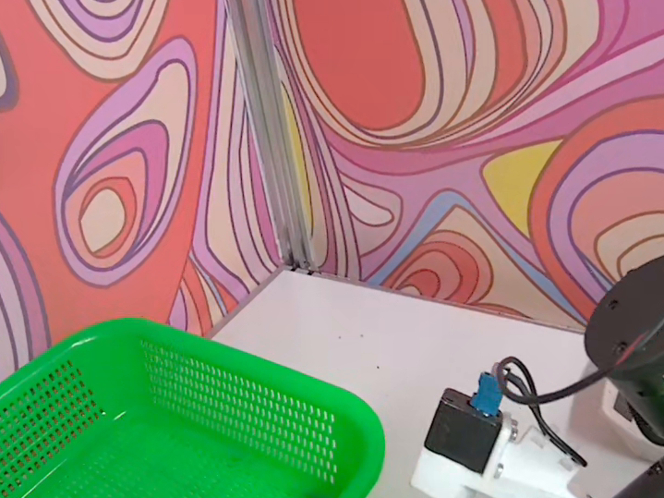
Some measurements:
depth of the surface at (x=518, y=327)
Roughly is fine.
0.69 m.
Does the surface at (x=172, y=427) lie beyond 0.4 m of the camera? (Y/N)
Y.
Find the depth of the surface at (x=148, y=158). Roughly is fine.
The camera is 0.71 m from the surface at (x=148, y=158).
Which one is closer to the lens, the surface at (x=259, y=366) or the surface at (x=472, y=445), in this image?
The surface at (x=472, y=445) sits closer.
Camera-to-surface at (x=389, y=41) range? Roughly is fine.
Approximately 0.71 m.
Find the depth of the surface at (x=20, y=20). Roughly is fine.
Depth: 0.58 m.
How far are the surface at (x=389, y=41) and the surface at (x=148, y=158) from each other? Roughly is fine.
I'd say 0.29 m.
